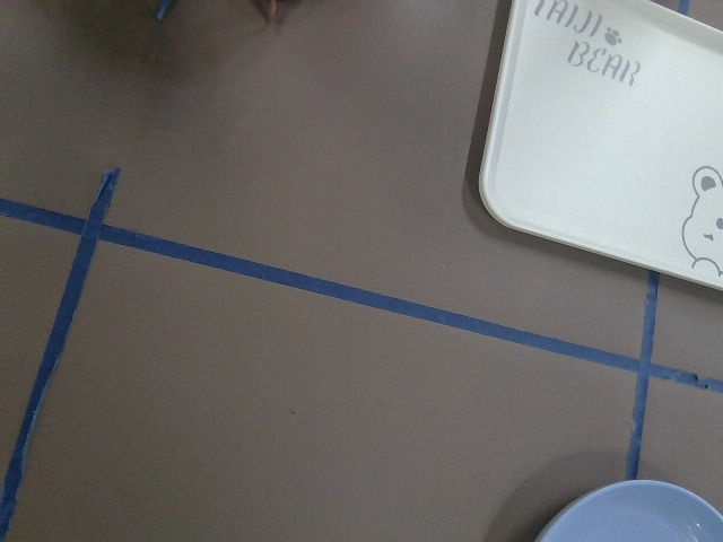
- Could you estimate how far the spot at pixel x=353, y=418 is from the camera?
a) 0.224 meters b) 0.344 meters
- b
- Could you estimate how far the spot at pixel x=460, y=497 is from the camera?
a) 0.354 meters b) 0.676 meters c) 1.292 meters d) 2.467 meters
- a
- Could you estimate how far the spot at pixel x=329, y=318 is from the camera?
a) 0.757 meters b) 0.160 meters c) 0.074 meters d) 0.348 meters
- d
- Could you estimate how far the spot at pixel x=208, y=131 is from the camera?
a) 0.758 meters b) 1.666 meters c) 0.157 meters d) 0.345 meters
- d
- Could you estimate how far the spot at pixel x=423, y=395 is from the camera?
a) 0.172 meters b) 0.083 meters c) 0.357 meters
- c
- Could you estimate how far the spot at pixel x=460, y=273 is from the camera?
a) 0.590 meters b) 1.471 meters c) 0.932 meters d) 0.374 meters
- d
